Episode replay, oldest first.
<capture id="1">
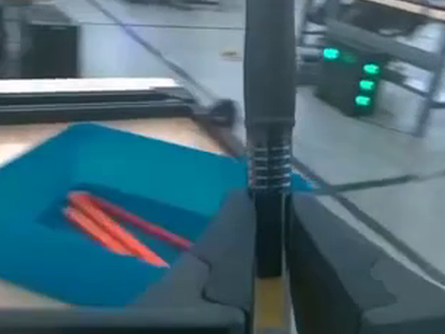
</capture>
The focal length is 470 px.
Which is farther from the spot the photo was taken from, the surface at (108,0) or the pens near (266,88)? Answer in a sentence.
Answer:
Of the surface at (108,0) and the pens near (266,88), the one with the larger depth is the surface at (108,0).
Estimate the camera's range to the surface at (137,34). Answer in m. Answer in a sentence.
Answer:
From the viewpoint of this photo, the surface at (137,34) is 4.36 m away.
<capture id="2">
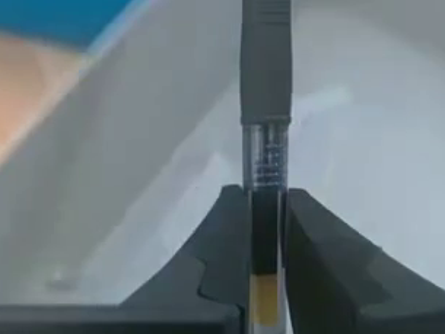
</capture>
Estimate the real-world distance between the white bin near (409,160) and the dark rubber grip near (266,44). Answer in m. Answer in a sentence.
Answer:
The actual distance between the white bin near (409,160) and the dark rubber grip near (266,44) is close to 0.12 m.
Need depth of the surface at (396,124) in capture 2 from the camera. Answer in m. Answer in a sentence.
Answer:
The camera depth at the surface at (396,124) in capture 2 is 0.20 m.
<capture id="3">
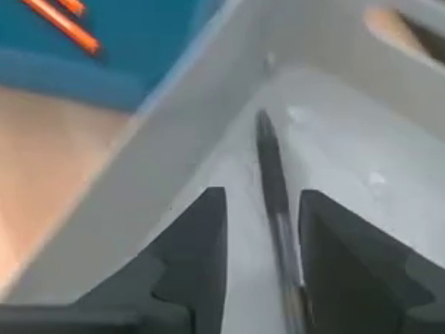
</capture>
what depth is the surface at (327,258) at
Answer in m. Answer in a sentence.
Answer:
From where the picture was taken, the surface at (327,258) is about 0.09 m away.
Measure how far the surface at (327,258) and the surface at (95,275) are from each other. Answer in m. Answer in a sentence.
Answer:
The distance separating the surface at (327,258) and the surface at (95,275) is roughly 0.14 m.
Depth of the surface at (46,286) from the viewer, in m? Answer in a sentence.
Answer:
The distance from the camera to the surface at (46,286) is 0.17 m.
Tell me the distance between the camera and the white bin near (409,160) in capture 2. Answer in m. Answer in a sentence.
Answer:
In camera coordinates, the white bin near (409,160) in capture 2 has a depth of 0.19 m.
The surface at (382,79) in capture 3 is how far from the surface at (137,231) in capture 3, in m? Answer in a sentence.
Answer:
The surface at (137,231) in capture 3 and the surface at (382,79) in capture 3 are 0.14 m apart.
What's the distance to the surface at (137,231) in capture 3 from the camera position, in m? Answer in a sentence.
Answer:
From the look of it, the surface at (137,231) in capture 3 is 0.22 m from the camera.
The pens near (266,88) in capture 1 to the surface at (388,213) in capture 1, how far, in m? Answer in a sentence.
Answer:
A string stretched from the pens near (266,88) in capture 1 to the surface at (388,213) in capture 1 would measure 2.37 m.
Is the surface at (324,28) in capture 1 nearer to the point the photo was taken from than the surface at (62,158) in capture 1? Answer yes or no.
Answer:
no
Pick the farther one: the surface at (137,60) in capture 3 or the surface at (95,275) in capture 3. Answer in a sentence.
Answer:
Comparing how far the surface at (137,60) in capture 3 and the surface at (95,275) in capture 3 are from the camera, the farther is the surface at (137,60) in capture 3.
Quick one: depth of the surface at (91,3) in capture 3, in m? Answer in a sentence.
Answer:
From where the picture was taken, the surface at (91,3) in capture 3 is about 0.28 m away.
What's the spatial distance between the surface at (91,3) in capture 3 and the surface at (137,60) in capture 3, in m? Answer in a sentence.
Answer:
The segment joining the surface at (91,3) in capture 3 and the surface at (137,60) in capture 3 has a length of 0.05 m.
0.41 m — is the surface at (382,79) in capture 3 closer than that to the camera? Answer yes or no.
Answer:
yes
